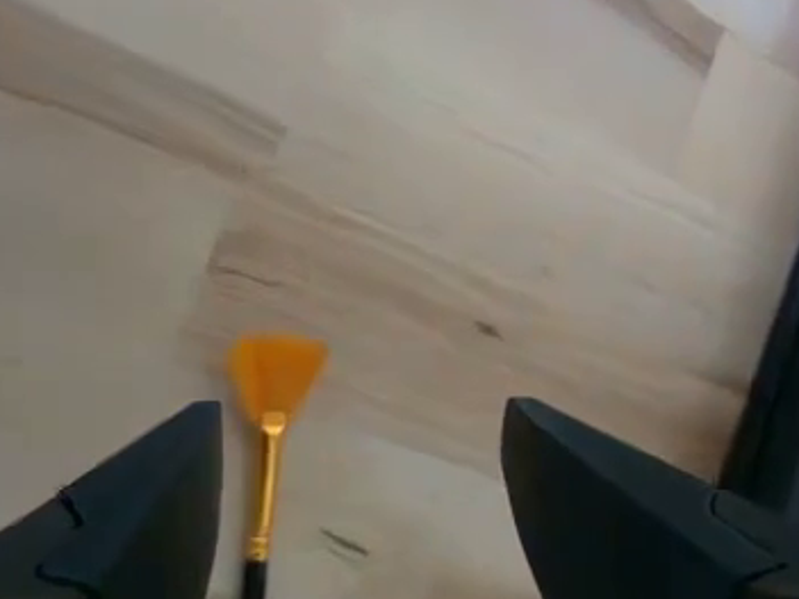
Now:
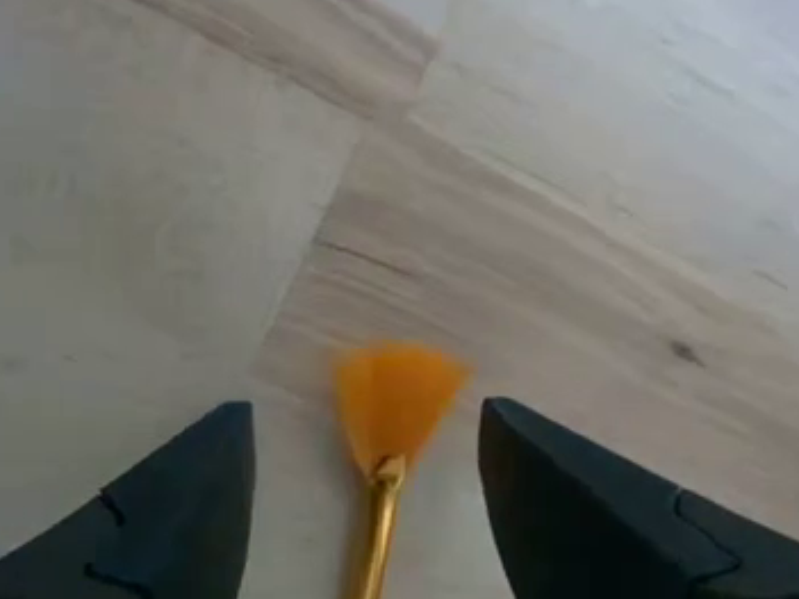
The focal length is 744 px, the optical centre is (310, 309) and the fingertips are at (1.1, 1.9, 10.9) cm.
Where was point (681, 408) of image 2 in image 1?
[486, 370]
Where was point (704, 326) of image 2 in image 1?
[502, 311]
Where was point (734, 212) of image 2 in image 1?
[520, 230]
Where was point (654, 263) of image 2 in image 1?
[460, 268]
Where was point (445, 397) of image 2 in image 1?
[314, 370]
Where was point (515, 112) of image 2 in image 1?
[350, 169]
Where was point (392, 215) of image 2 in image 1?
[262, 245]
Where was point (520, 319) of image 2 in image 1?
[362, 312]
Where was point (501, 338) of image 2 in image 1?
[349, 326]
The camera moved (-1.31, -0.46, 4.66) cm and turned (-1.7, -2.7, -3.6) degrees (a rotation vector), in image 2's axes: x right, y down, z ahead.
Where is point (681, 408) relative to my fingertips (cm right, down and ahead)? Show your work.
Same point in image 1: (486, 370)
Lens distortion: small
With the camera's turn undone = (486, 370) rotated by (1.7, 2.7, 3.6) degrees = (519, 361)
Shift in x = 519 - 681 = -162 px
Pixels from centre = 519 - 310 = 209 px
Depth = (focal length · move right - pixels from centre · move ahead) / shift = (744 · (-1.31) - 209 · 4.66) / (-162) = (-974.64 - 973.94) / (-162) = -1948.58 / (-162) = 12.0 cm
Right of the camera = (x - centre x) · depth / focal length = (681 - 310) · 12.0 / 744 = 6.0 cm
Down from the camera = (y - centre y) · depth / focal length = (408 - 309) · 12.0 / 744 = 1.6 cm
Offset = (right, down, depth) - fingertips = (6.0, 1.6, 12.0) - (1.1, 1.9, 10.9) = (4.9, -0.3, 1.1) cm
Between the fingers? maybe
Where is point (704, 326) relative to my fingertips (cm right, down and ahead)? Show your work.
Same point in image 1: (502, 311)
Lens distortion: small
With the camera's turn undone = (502, 311) rotated by (1.7, 2.7, 3.6) degrees = (540, 302)
Shift in x = 540 - 704 = -164 px
Pixels from centre = 540 - 310 = 230 px
Depth = (focal length · move right - pixels from centre · move ahead) / shift = (744 · (-1.31) - 230 · 4.66) / (-164) = (-974.64 - 1071.8) / (-164) = -2046.44 / (-164) = 12.5 cm
Right of the camera = (x - centre x) · depth / focal length = (704 - 310) · 12.5 / 744 = 6.6 cm
Down from the camera = (y - centre y) · depth / focal length = (326 - 309) · 12.5 / 744 = 0.3 cm
Offset = (right, down, depth) - fingertips = (6.6, 0.3, 12.5) - (1.1, 1.9, 10.9) = (5.5, -1.6, 1.6) cm
Between the fingers? no
